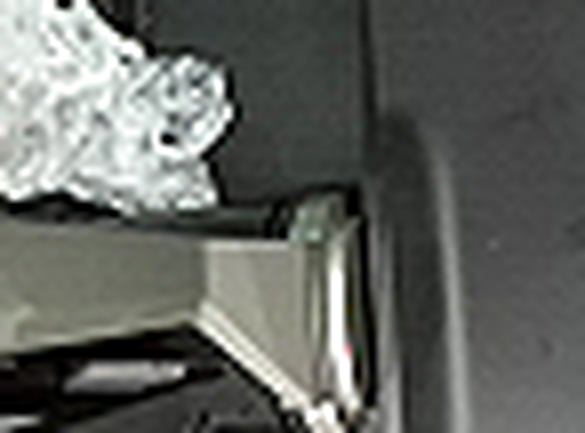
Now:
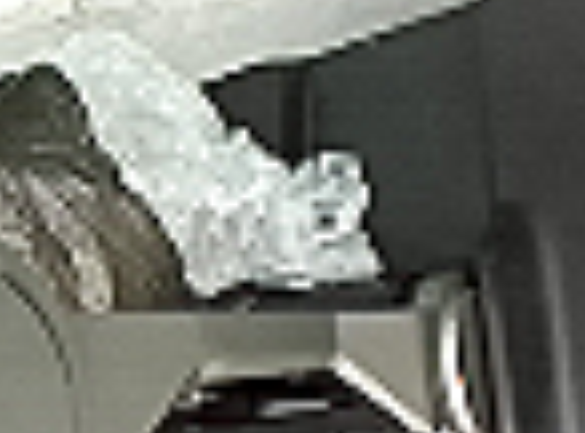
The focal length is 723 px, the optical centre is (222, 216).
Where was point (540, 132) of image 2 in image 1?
[437, 28]
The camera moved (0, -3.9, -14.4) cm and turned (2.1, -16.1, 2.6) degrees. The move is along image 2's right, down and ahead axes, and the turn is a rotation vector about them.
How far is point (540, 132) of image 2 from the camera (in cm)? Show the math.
In image 1: (437, 28)
Lens distortion: small
With the camera's turn undone = (437, 28) rotated by (-2.1, 16.1, -2.6) degrees = (672, 17)
Parallax in x = 672 - 540 = 132 px
Pixels from centre = 672 - 222 = 450 px
Depth = (focal length · move right - pixels from centre · move ahead) / parallax = (723 · 0 - 450 · (-14.4)) / 132 = (0 - (-6480)) / 132 = 6480 / 132 = 49.1 cm
